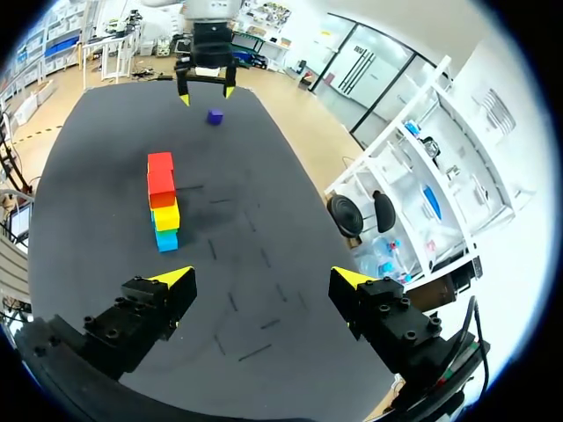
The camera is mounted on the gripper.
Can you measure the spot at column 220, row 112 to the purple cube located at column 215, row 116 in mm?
19
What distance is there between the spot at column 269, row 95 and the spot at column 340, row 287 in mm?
2821
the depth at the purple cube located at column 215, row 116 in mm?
431
